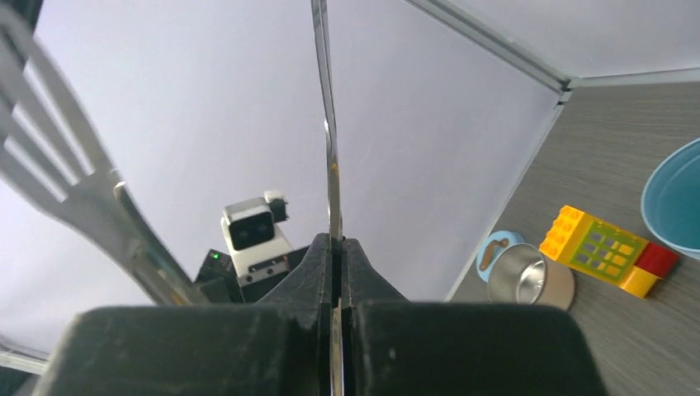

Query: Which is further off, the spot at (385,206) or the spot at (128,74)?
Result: spot at (385,206)
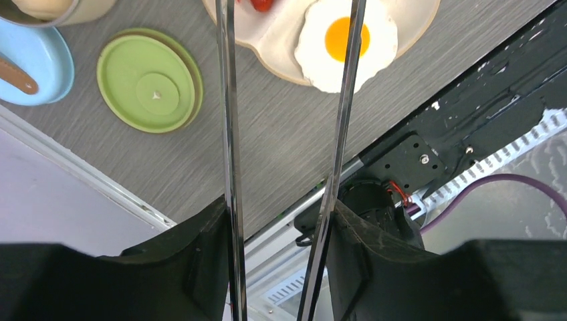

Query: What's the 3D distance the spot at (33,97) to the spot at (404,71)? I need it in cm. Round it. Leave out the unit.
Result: 40
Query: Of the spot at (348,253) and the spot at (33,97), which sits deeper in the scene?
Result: spot at (33,97)
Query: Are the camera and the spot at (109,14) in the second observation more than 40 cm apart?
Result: No.
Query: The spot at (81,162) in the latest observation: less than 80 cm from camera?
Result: Yes.
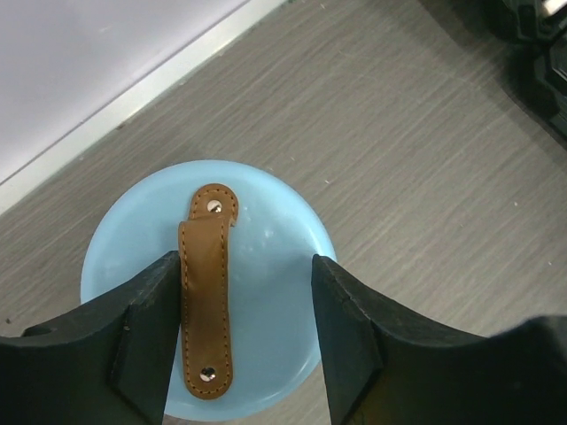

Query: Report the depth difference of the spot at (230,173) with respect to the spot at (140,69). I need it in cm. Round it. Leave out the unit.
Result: -15
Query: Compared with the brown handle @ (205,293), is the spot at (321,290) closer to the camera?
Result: Yes.
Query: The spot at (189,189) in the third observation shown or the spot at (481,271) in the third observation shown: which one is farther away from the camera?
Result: spot at (481,271) in the third observation shown
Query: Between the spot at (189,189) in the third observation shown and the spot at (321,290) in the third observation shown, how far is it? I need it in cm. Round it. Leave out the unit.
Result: 7
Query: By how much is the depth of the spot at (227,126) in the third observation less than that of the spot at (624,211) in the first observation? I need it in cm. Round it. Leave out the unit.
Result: 17
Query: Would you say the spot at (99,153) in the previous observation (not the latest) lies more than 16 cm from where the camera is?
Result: Yes.
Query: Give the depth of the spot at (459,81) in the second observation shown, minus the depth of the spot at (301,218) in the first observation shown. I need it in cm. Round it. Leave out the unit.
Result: -47
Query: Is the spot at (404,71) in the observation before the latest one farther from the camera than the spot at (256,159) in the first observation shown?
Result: No.
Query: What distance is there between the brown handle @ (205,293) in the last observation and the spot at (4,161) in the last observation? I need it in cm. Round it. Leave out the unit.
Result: 25
